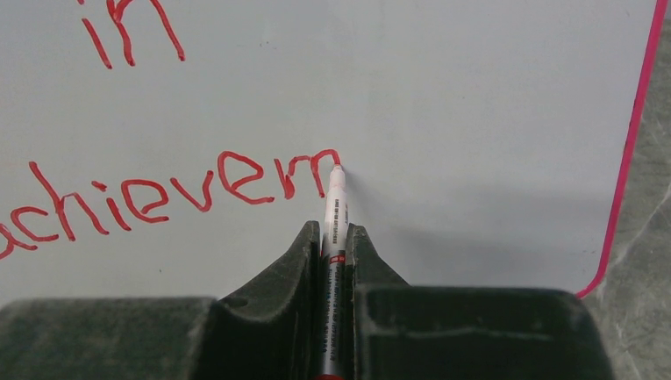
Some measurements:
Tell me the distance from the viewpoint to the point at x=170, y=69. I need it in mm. 175 mm.
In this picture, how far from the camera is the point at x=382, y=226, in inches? 8.5 in.
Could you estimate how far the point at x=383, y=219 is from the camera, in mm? 213 mm.
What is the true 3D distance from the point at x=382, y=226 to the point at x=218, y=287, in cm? 10.3 cm.
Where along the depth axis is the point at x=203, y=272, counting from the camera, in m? 0.223 m.
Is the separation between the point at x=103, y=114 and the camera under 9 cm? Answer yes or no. No.
